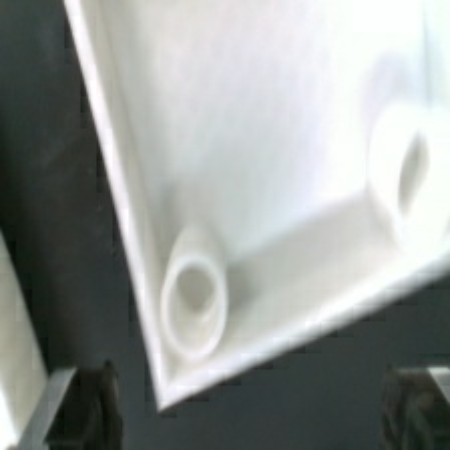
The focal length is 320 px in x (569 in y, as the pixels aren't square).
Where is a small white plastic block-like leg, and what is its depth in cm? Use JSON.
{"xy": [193, 296], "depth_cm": 17.9}
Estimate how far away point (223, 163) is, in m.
0.171
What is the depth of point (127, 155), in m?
0.150
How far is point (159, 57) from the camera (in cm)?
16.0
